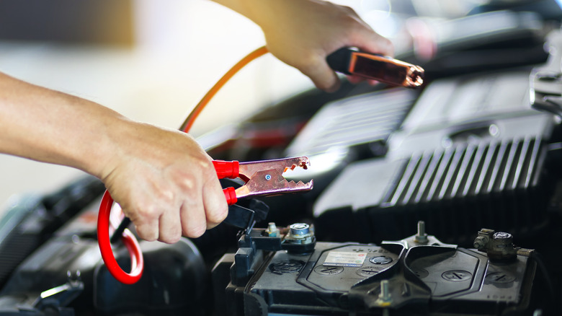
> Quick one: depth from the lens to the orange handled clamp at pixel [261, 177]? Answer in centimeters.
73.6 centimeters.
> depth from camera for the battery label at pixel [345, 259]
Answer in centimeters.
76.6 centimeters.
